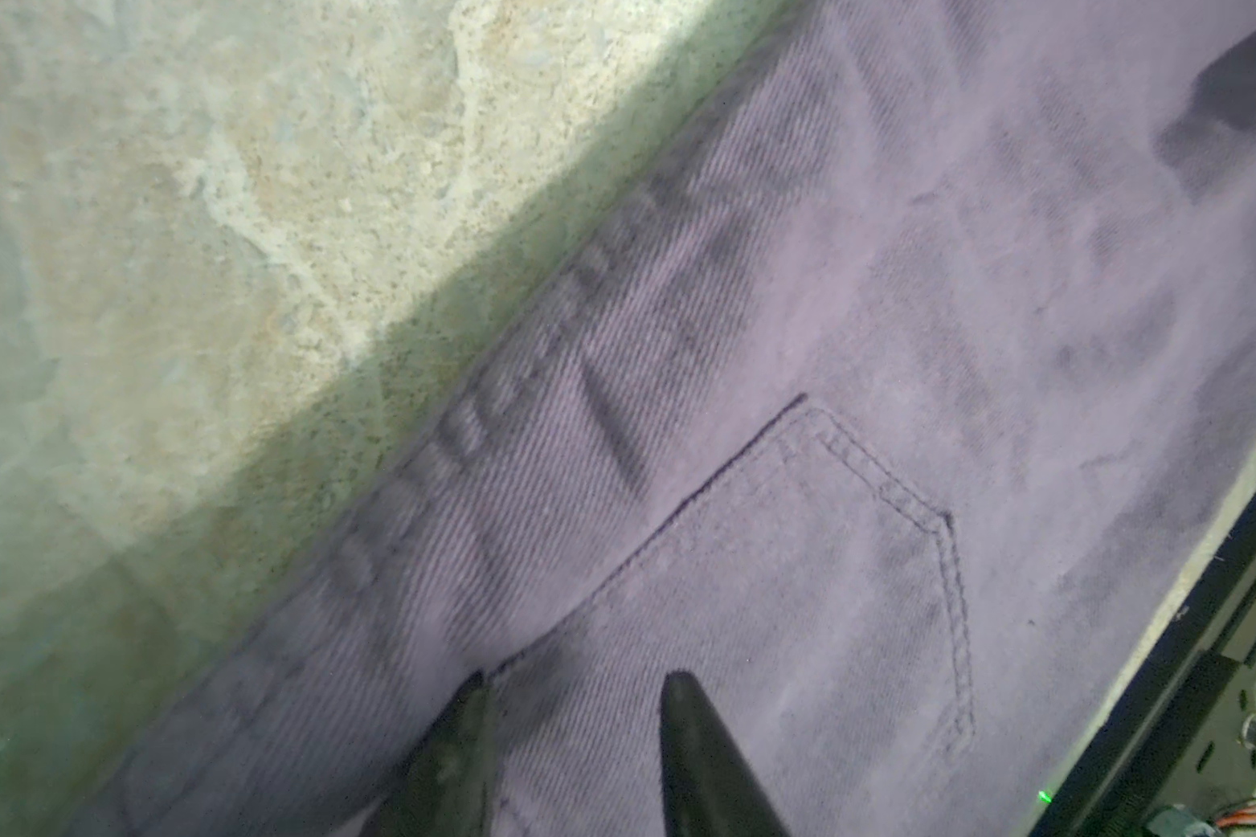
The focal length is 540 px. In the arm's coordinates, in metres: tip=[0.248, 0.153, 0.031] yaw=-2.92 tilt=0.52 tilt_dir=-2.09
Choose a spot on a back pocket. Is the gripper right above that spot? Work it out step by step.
Back pocket: at (817, 561)
Spot straight below the gripper: (563, 661)
Error right in the picture ~ 0.064 m
Error up in the picture ~ 0.007 m
Picture right, in the arm's axes = (cos(yaw), sin(yaw)) = (cos(-2.92), sin(-2.92)) = (-0.976, -0.220)
Picture up, in the arm's axes = (-sin(yaw), cos(yaw)) = (0.220, -0.976)
Move = error right * picture right + error up * picture up = 0.064 * (-0.976, -0.220) + 0.007 * (0.220, -0.976) = (-0.061, -0.021) m
Target = tip + move = (0.248, 0.153) + (-0.061, -0.021) = (0.187, 0.132) m
Length of the move = sqrt((-0.061)**2 + (-0.021)**2) = 0.065 m
Lined up (within 0.02 m)? 0.065 >= 0.02, so no
